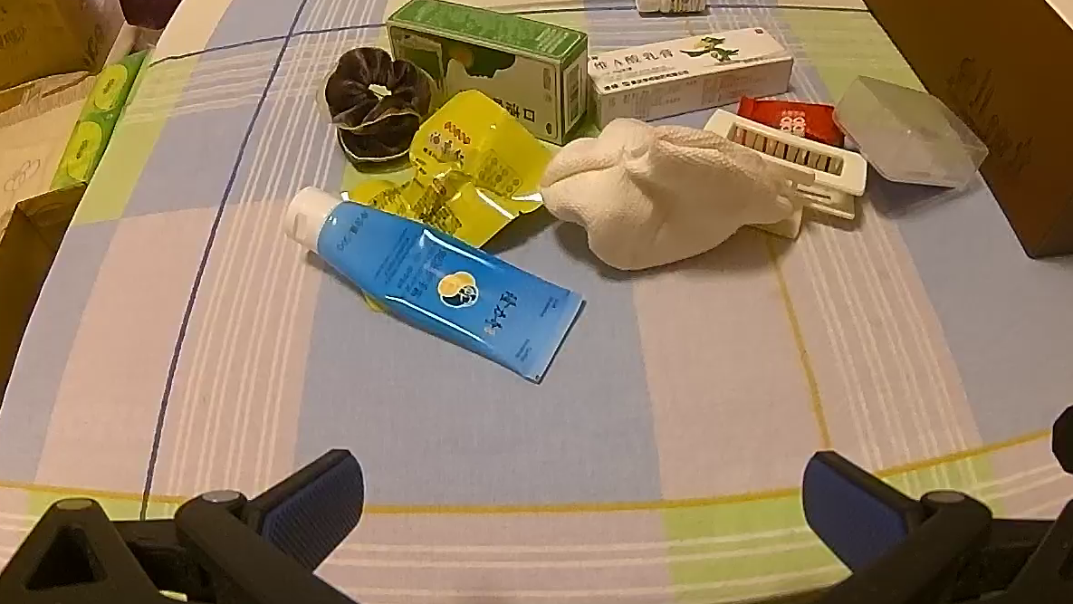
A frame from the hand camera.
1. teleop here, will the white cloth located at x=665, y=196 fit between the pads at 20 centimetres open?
yes
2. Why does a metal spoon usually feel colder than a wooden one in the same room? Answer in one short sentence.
Metal conducts heat away from your hand faster than wood does.
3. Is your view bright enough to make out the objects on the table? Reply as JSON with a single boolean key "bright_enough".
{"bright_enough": true}
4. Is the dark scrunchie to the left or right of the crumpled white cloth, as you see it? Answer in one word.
Left
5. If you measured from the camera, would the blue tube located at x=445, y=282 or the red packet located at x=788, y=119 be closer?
blue tube
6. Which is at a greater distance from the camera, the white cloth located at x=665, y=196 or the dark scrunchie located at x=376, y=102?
dark scrunchie
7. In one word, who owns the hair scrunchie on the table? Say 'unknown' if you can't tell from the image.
Unknown
